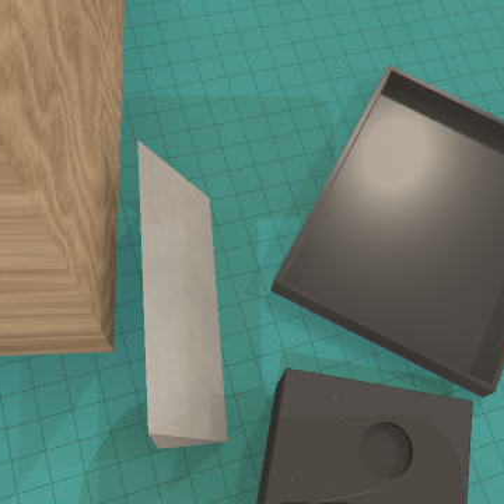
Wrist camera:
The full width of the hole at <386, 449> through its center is 0.7 inches.
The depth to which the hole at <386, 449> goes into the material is 0.2 inches.
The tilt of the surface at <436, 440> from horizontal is 0 degrees.
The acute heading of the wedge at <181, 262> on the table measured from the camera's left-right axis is 85 degrees.
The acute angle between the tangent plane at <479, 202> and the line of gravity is 90 degrees.
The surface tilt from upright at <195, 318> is 26 degrees.
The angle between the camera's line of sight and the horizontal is 69 degrees.
